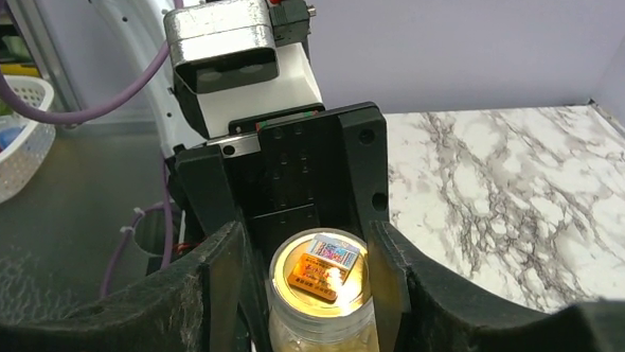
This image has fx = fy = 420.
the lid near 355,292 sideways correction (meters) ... 0.017 to the right
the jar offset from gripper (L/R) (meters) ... 0.006 to the right
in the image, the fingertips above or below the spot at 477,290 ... above
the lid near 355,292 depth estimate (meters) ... 0.140
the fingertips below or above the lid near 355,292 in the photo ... above
